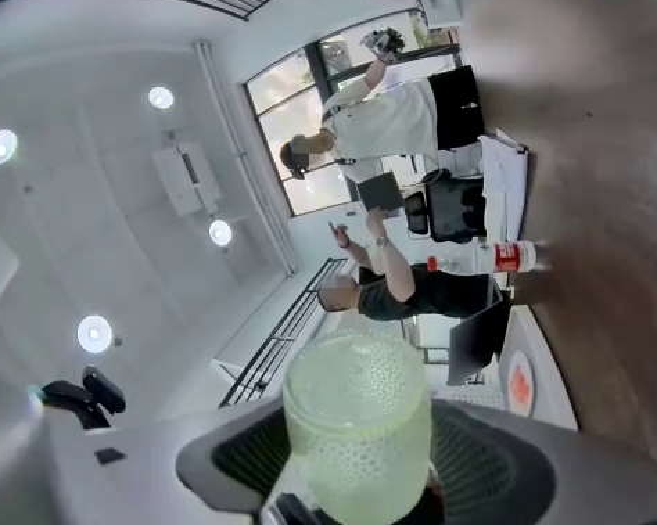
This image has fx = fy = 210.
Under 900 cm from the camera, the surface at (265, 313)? Yes
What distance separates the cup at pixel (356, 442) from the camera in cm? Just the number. 7.0
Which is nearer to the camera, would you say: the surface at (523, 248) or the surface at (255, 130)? surface at (523, 248)
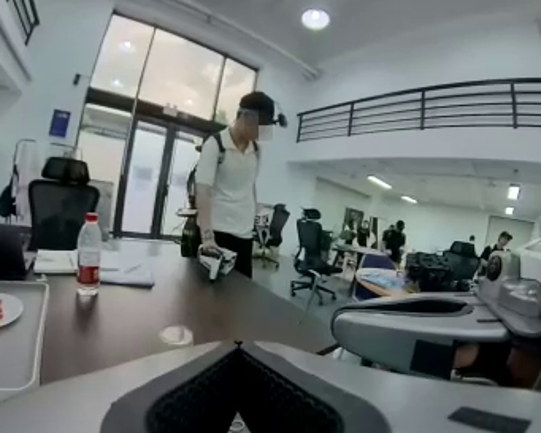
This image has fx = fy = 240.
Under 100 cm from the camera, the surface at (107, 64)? No
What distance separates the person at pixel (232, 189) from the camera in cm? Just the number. 132.5
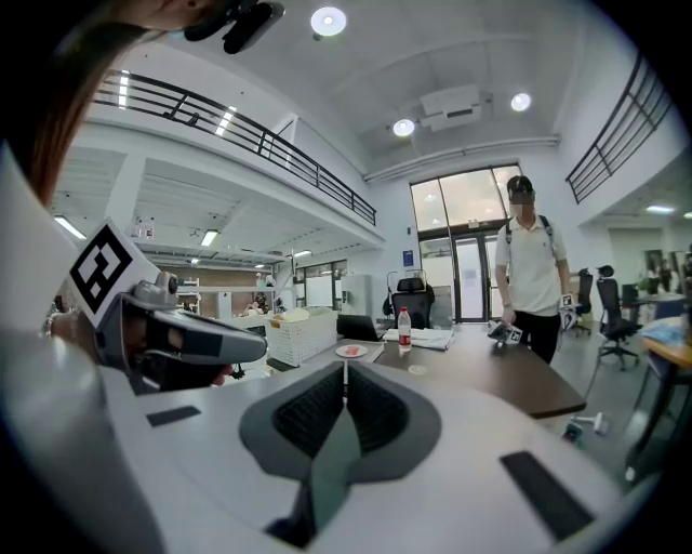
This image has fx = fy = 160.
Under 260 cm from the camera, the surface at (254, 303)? No
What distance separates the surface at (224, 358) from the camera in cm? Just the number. 11.2
